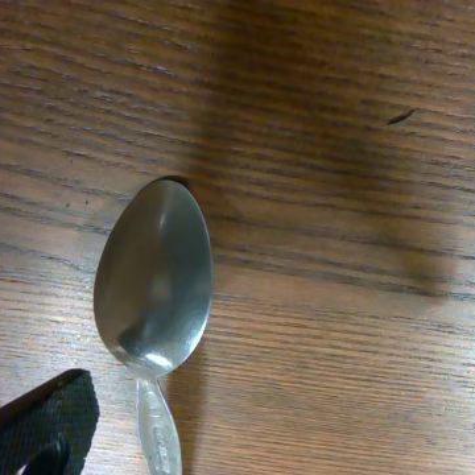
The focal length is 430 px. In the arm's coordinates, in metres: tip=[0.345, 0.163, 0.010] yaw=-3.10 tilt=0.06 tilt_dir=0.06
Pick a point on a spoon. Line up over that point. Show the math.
Spoon: at (155, 265)
Going straight down, the gripper lands at: (296, 335)
Gap right in the image ~ -0.031 m
Gap up in the image ~ 0.024 m
Image right, in the arm's axes = (cos(yaw), sin(yaw)) = (cos(-3.10), sin(-3.10)) = (-0.999, -0.042)
Image up, in the arm's axes = (-sin(yaw), cos(yaw)) = (0.042, -0.999)
Move = gap right * image right + gap up * image up = -0.031 * (-0.999, -0.042) + 0.024 * (0.042, -0.999) = (0.032, -0.023) m
Goal = tip + move = (0.345, 0.163) + (0.032, -0.023) = (0.377, 0.140) m
Length of the move = sqrt(0.032**2 + (-0.023)**2) = 0.039 m
Lined up already (within 0.02 m)? 0.039 >= 0.02, so no
